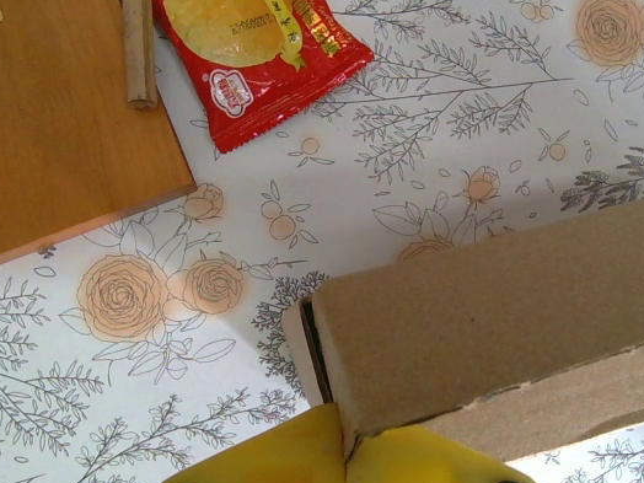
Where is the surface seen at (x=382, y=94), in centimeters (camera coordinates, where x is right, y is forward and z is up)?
(3.1, 24.4, 7.5)

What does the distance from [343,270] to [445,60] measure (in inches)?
4.79

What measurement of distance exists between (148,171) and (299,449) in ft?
0.548

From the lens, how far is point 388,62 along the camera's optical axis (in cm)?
24.5

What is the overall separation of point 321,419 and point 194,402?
159mm

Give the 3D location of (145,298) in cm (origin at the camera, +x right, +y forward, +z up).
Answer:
(-8.2, 22.5, -2.6)

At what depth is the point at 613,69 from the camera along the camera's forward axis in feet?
0.851

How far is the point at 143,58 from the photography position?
201mm

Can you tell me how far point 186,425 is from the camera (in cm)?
22.3

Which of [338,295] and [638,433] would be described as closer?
[338,295]

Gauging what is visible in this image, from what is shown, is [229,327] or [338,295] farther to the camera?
[229,327]

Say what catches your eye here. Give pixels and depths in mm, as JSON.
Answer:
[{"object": "box", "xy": [519, 316], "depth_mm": 89}, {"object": "red snack packet", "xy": [255, 35], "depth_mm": 223}]

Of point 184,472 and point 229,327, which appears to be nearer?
point 184,472

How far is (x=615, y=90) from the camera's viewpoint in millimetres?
259

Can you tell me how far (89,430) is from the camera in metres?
0.218

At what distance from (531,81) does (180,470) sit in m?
0.264

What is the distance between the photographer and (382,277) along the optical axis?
108 millimetres

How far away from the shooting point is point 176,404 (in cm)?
22.3
